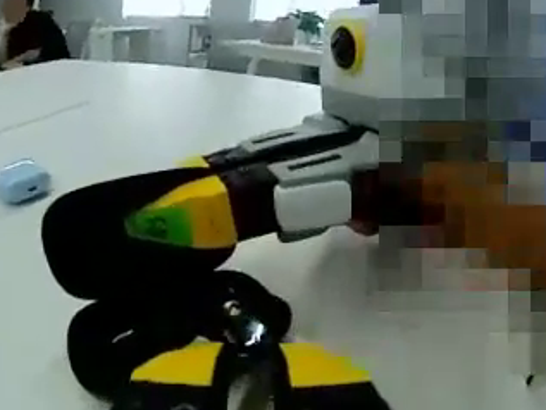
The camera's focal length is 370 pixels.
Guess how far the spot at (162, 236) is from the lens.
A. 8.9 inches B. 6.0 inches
B
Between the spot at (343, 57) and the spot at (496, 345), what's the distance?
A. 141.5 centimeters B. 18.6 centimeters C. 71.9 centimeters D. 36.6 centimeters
B
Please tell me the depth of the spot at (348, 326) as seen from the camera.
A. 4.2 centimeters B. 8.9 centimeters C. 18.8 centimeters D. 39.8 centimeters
C
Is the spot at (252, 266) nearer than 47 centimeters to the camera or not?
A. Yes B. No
A
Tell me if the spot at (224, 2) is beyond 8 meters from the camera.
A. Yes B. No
B
